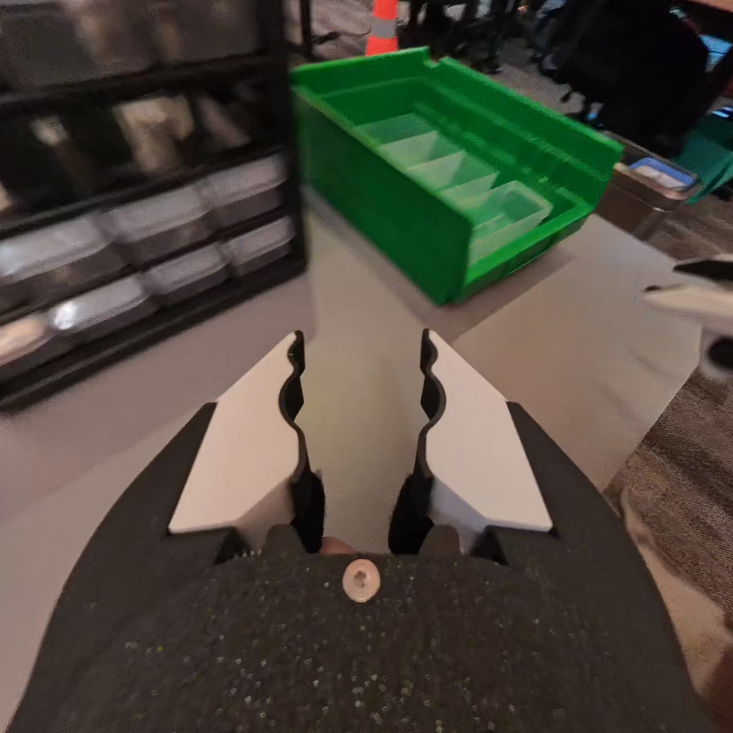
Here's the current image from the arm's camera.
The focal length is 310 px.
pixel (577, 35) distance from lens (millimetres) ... 1330
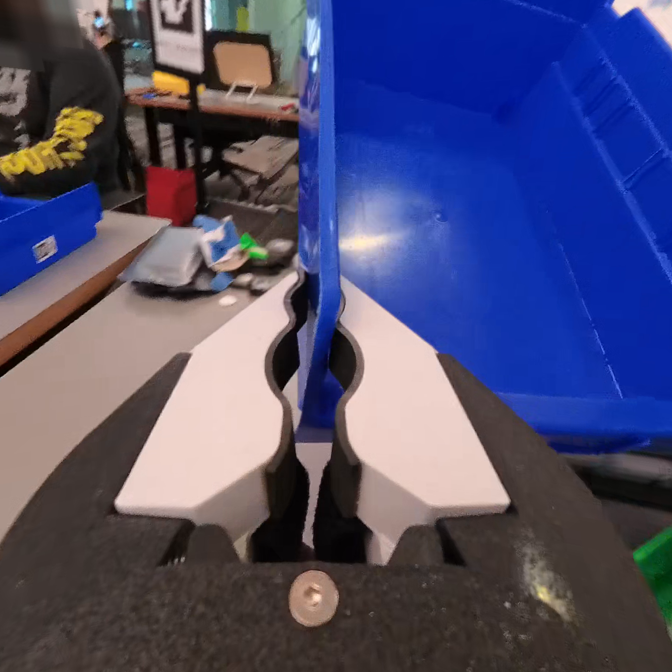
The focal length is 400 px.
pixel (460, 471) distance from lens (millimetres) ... 72
